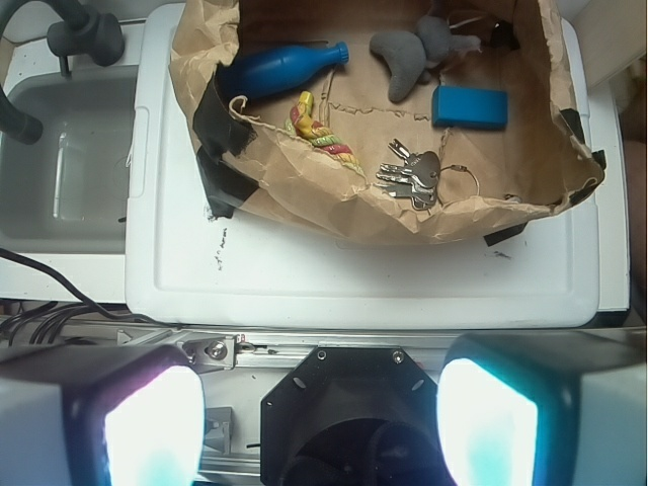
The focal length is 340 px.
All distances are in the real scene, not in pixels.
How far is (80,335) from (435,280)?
33.5cm

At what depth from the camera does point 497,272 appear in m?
0.283

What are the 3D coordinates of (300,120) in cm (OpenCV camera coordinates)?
(-0.6, -10.1, 26.4)

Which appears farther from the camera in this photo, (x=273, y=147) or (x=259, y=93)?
(x=259, y=93)

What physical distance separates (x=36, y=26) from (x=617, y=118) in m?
0.607

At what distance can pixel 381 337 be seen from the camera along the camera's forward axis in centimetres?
28.2

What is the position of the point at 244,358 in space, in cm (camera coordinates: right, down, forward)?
(-5.4, 9.4, 28.2)

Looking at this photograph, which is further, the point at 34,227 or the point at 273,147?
the point at 34,227

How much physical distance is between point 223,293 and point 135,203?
112 millimetres

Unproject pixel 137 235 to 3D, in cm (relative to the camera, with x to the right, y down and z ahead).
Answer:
(-14.9, -1.1, 28.7)

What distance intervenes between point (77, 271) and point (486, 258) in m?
0.381

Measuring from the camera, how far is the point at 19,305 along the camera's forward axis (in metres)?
0.314

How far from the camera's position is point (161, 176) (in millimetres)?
292

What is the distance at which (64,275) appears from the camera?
31.5cm

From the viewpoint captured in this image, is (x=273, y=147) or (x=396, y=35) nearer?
(x=273, y=147)

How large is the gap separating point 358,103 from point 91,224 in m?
0.291

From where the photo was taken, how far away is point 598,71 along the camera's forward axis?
0.896ft

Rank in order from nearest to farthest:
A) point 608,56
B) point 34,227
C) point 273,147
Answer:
point 273,147 < point 608,56 < point 34,227

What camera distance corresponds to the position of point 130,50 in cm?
32.0

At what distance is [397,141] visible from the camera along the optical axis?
293 millimetres

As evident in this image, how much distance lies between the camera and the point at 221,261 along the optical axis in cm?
28.6

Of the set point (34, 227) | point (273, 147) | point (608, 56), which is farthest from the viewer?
point (34, 227)

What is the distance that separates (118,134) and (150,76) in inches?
3.24
